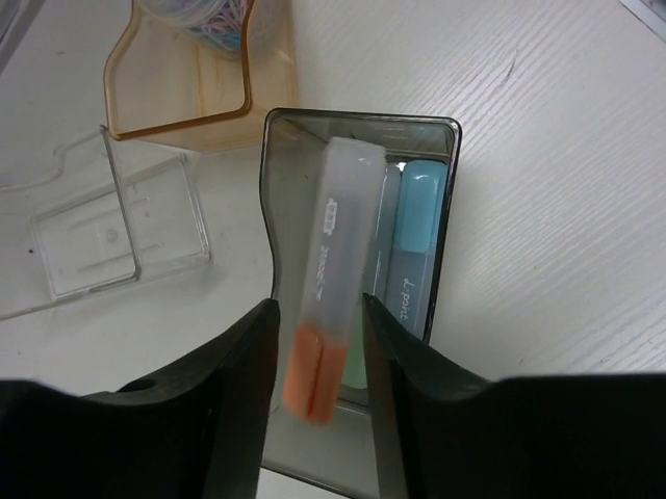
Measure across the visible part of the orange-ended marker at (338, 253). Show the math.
Actual size ≈ 12.1 cm
Edges: (309, 421), (358, 140)
Size in pixels = √((358 − 309)² + (421 − 140)²) = 285 px
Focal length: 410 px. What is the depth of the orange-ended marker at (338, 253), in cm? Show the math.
Depth = focal length × actual size ÷ size in pixels = 410 × 12.1 ÷ 285 = 17.4 cm
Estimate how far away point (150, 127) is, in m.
0.212
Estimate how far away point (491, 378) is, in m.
0.214
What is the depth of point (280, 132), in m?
0.175
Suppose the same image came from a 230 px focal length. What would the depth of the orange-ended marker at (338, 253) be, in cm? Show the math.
Depth = focal length × actual size ÷ size in pixels = 230 × 12.1 ÷ 285 = 9.8 cm
